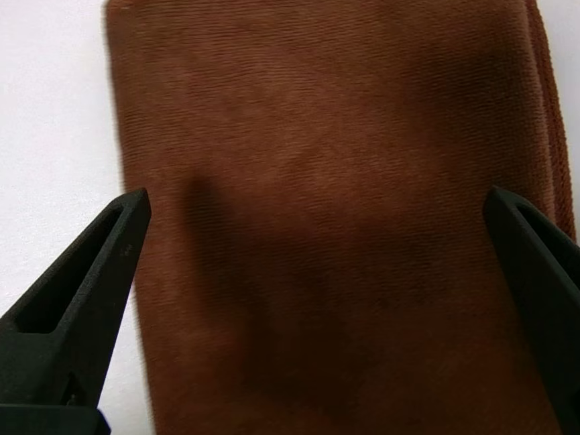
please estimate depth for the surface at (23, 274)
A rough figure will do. 17 cm.
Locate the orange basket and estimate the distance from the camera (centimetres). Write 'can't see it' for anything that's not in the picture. can't see it
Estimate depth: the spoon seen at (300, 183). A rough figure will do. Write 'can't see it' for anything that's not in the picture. can't see it
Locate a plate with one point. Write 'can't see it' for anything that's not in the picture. can't see it
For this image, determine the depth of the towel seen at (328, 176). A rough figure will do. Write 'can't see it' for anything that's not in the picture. 16 cm.
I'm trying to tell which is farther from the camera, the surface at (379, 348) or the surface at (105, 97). The surface at (105, 97).
